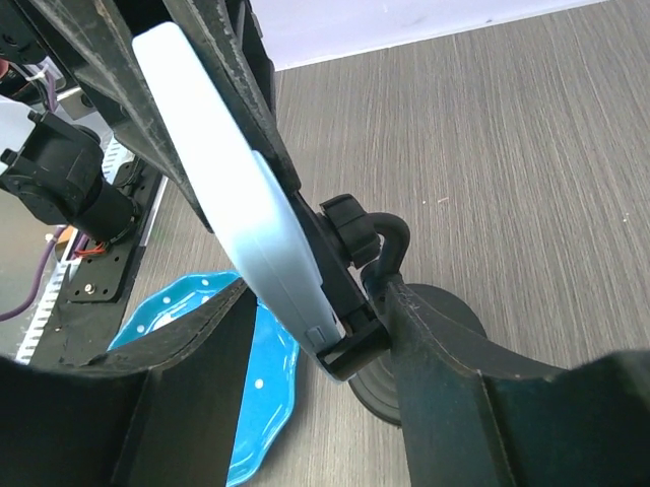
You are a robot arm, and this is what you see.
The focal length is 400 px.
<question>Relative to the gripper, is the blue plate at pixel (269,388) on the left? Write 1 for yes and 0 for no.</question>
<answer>1</answer>
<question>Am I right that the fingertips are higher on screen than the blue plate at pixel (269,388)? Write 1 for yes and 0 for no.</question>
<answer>1</answer>
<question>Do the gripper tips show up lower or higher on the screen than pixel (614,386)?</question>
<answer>higher</answer>
